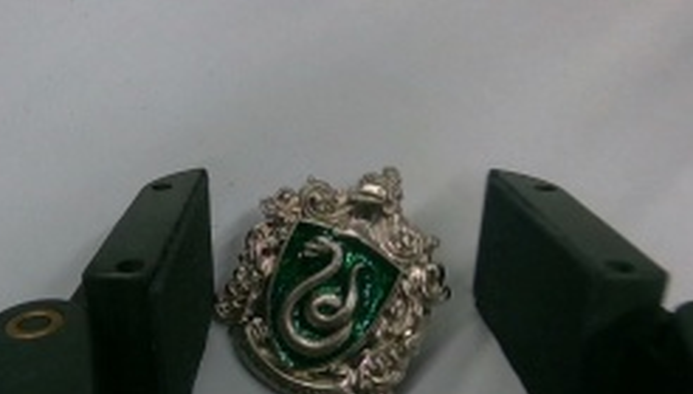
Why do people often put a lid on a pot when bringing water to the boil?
A lid keeps the heat and steam in, so the water boils sooner and uses less energy.
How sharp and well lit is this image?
Slightly soft and grainy, with dull, even light.
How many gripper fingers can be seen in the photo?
Two gripper fingers can be seen, one on each side.
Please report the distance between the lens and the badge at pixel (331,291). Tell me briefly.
10.1 centimetres, roughly.
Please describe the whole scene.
An ornate silver-coloured badge with a green shield and a raised snake lies on a plain pale grey surface. The dark jaws of a gripper stand open on either side of it. Nothing else is lying on the surface in view.
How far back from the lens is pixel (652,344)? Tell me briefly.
That's 7.2 centimetres.
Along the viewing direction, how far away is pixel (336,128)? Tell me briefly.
Somewhere near 12.1 centimetres.
